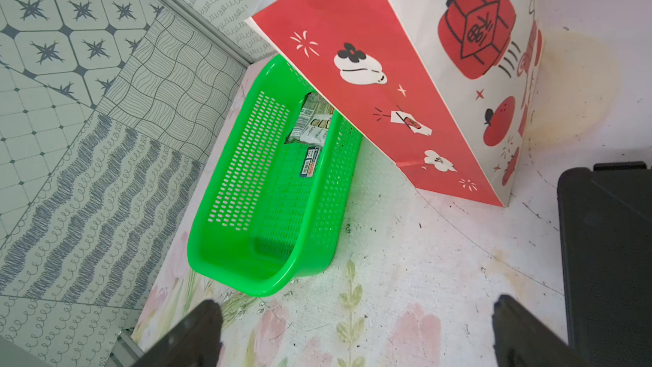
Q: How far does the hand have to reach forward to get level with the green basket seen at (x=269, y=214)? Roughly is fine.
A: 35cm
Q: right shift needed to reach the green basket?
A: no
